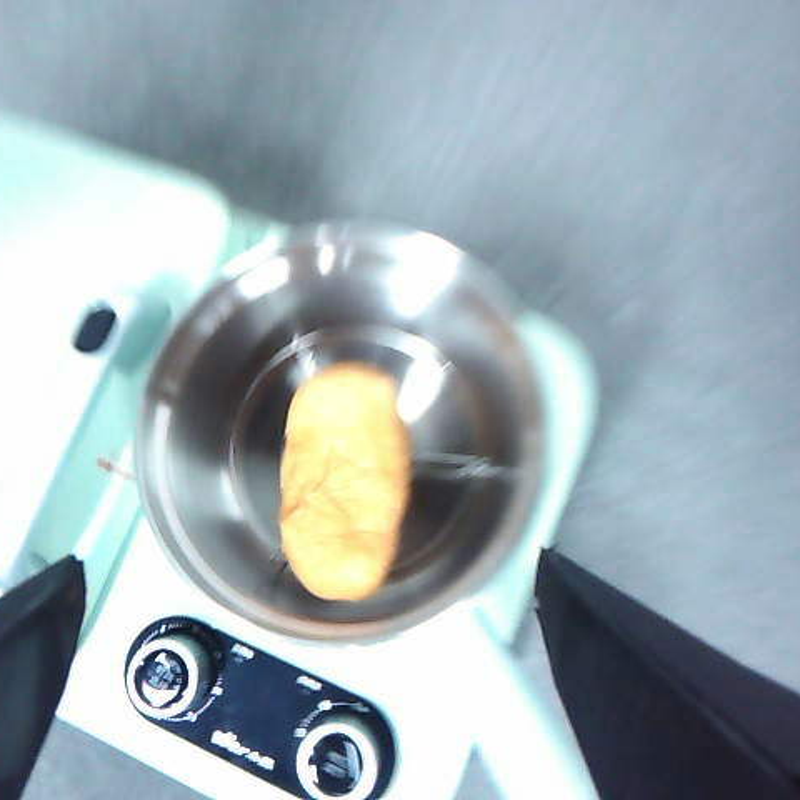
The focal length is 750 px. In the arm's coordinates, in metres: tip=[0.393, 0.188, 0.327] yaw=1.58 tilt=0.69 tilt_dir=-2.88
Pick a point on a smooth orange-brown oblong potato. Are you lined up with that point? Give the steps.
Smooth orange-brown oblong potato: pixel (347, 480)
Where the gripper would land if lowered straight down: (396, 602)
Error right in the picture ≈ -0.017 m
Error up in the picture ≈ 0.042 m
Picture right, in the arm's axes = (cos(yaw), sin(yaw)) = (cos(1.58), sin(1.58)) = (-0.009, 1.000)
Picture up, in the arm's axes = (-sin(yaw), cos(yaw)) = (-1.000, -0.009)
Move = error right * picture right + error up * picture up = -0.017 * (-0.009, 1.000) + 0.042 * (-1.000, -0.009) = (-0.042, -0.017) m
Goal = tip + move = (0.393, 0.188) + (-0.042, -0.017) = (0.351, 0.171) m
Length of the move = sqrt((-0.042)^2 + (-0.017)^2) = 0.045 m
Lined up (within 0.02 m)? 0.045 >= 0.02, so no
